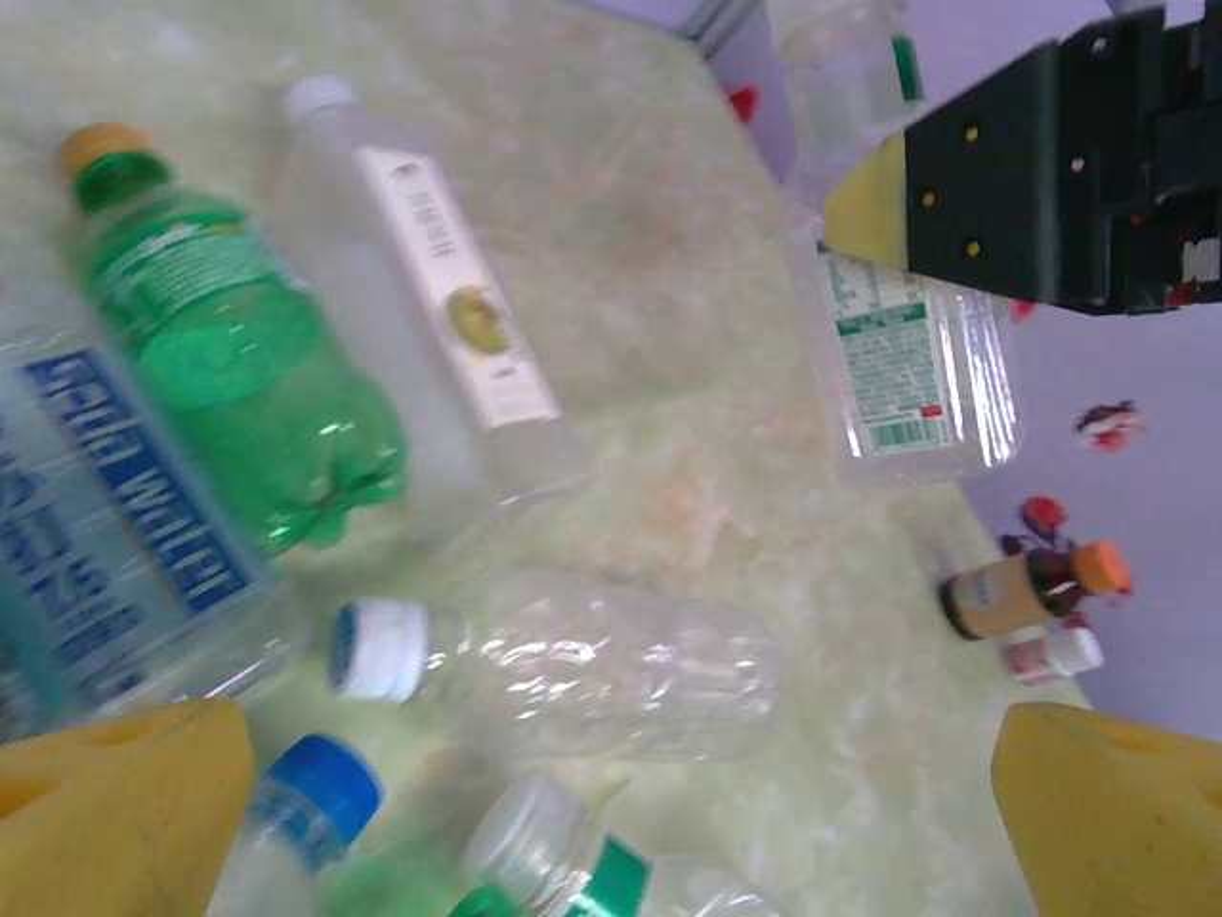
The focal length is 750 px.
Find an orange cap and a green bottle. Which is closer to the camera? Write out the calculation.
Orange cap: at (1100, 568), depth ≈ 42.6 cm
Green bottle: at (298, 440), depth ≈ 21.2 cm
Depths: 21.2 < 42.6
Answer: green bottle
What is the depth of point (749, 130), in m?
0.729
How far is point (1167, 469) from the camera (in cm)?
55.0
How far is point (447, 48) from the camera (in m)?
0.448
